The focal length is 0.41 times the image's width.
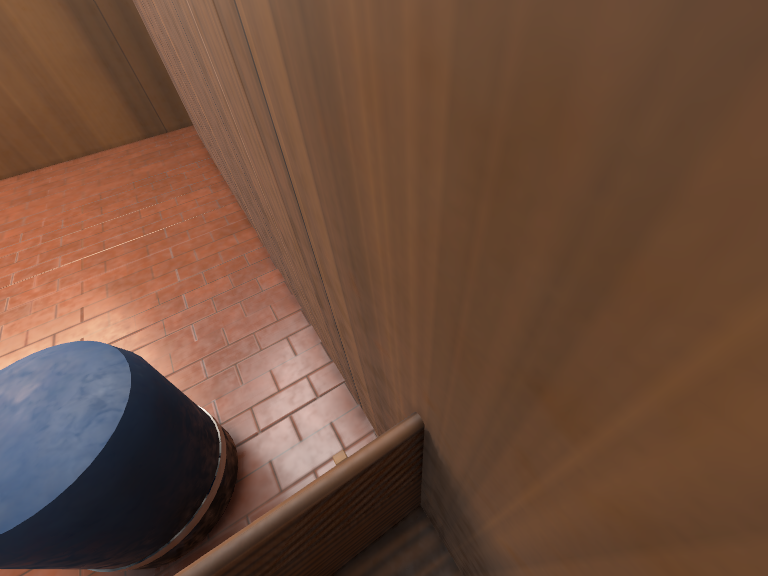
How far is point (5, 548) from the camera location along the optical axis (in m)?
0.616

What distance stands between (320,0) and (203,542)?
143.9 centimetres

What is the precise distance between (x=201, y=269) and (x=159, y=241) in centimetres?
47.9

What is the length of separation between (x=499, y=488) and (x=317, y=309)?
2.723ft

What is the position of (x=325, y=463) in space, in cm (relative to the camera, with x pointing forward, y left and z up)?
(121.1, 21.3, -63.8)

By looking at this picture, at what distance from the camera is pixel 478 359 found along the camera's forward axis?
0.872 ft

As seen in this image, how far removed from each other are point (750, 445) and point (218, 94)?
1060 millimetres

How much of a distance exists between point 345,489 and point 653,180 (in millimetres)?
550

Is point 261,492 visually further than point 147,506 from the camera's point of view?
Yes

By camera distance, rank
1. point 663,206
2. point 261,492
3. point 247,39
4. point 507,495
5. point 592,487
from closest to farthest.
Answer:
1. point 663,206
2. point 592,487
3. point 507,495
4. point 247,39
5. point 261,492

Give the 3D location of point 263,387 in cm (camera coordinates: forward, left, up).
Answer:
(142.7, 51.7, -42.6)

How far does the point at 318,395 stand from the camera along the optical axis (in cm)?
138.5

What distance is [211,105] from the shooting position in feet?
3.577

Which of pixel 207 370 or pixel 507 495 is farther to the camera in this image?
pixel 207 370

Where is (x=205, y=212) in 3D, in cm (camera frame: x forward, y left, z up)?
(234.2, 125.6, 53.1)

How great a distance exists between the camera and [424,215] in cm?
23.8

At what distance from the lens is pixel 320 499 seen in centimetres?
47.4

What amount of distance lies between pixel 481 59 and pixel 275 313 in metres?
1.676

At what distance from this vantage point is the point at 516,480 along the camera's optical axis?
31.0 centimetres

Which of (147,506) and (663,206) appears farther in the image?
(147,506)

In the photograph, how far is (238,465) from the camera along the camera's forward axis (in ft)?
4.029

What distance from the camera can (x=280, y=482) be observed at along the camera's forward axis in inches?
46.49

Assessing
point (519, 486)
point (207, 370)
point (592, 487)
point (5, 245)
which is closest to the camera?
point (592, 487)
